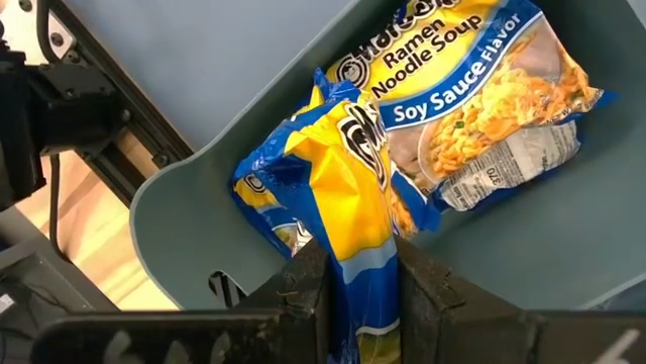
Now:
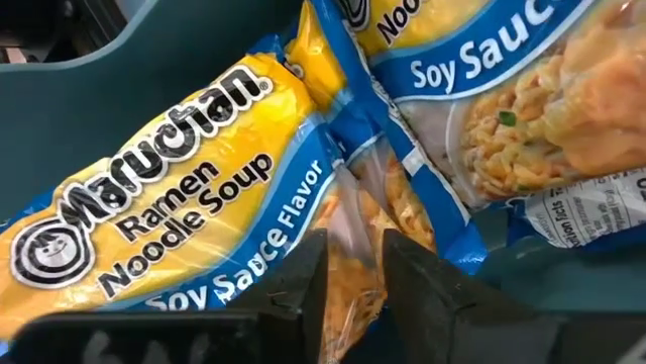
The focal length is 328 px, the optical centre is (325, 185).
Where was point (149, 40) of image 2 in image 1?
[235, 131]
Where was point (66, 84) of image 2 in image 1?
[193, 164]
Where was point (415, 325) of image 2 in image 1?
on the gripper
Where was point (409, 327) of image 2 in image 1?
on the gripper
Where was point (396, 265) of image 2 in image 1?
on the gripper
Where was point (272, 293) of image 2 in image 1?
on the gripper
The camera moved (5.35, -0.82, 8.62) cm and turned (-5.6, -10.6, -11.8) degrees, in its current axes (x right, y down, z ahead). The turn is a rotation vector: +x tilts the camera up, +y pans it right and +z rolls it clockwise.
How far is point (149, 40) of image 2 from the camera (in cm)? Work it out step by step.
Match in image 1: (235, 131)
Lens distortion: small
Corrected for the turn = (235, 131) rotated by (5.6, 10.6, 11.8) degrees = (312, 89)
Parallax in x = 312 - 149 = 163 px
Pixels from centre = 312 - 325 = -13 px
Depth = (focal length · move right - pixels from centre · move ahead) / parallax = (328 · 5.35 - (-13) · 8.62) / 163 = (1754.8 - (-112.06)) / 163 = 1866.86 / 163 = 11.5 cm
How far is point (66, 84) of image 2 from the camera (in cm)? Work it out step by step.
Match in image 1: (193, 164)
Lens distortion: small
Corrected for the turn = (193, 164) rotated by (5.6, 10.6, 11.8) degrees = (268, 114)
Parallax in x = 268 - 66 = 202 px
Pixels from centre = 268 - 325 = -57 px
Depth = (focal length · move right - pixels from centre · move ahead) / parallax = (328 · 5.35 - (-57) · 8.62) / 202 = (1754.8 - (-491.34)) / 202 = 2246.14 / 202 = 11.1 cm
